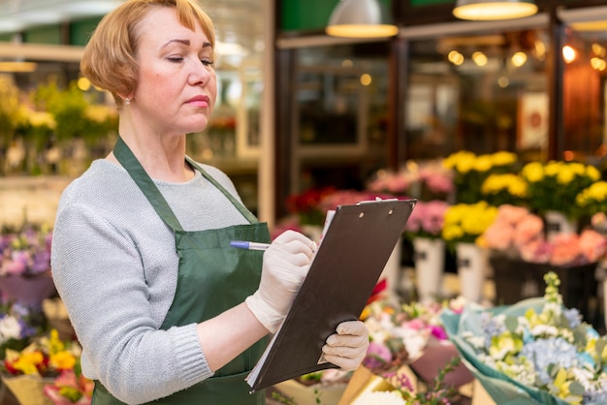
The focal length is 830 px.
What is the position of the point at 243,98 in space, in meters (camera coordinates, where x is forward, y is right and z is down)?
(6.86, -0.49, -0.86)

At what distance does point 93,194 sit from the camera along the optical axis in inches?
61.9

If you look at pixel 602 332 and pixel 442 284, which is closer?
pixel 602 332

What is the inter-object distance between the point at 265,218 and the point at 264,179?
0.31m

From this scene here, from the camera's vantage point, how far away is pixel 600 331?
367 cm

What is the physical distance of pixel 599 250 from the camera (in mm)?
3688

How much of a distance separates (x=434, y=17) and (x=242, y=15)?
2.05 metres

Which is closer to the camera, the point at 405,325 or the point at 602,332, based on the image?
the point at 405,325

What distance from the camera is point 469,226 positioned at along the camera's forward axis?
432cm

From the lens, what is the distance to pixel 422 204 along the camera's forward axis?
4.66 metres

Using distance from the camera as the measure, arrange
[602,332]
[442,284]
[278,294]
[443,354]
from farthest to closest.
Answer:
[442,284] > [602,332] > [443,354] > [278,294]

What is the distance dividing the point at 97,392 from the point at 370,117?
4322 mm

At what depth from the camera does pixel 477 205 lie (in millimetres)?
4426

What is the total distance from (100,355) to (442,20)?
13.4ft

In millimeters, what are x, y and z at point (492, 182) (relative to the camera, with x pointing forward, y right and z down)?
(4453, 1016, -107)

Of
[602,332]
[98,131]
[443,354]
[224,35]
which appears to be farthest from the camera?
[224,35]

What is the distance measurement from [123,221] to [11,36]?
5.31 m

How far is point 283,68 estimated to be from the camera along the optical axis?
6.34 meters

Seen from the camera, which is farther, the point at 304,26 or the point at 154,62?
the point at 304,26

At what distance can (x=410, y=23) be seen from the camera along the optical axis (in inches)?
208

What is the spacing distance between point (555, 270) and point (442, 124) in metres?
1.79

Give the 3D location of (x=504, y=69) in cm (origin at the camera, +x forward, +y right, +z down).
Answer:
(496, 121, -80)

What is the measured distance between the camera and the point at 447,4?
16.5ft
